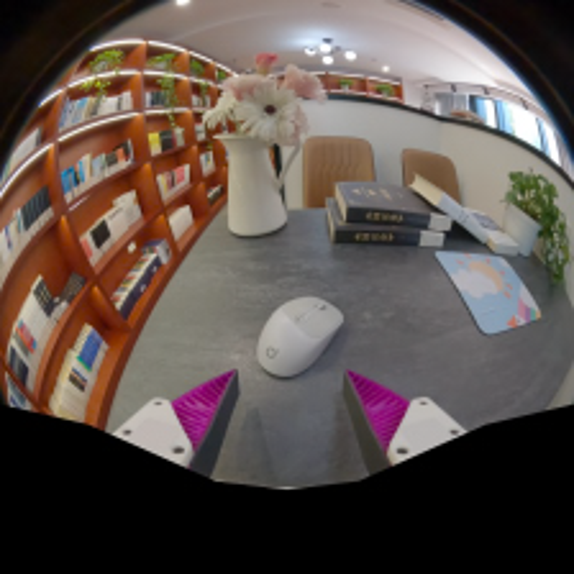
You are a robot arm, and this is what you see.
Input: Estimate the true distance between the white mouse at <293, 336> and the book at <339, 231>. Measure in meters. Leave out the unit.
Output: 0.242
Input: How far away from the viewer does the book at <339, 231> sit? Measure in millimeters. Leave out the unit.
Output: 384
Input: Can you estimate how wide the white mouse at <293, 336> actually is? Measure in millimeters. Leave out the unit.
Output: 59
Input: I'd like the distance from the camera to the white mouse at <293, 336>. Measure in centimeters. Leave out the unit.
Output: 21.2
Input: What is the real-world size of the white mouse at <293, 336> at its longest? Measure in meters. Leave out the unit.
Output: 0.094
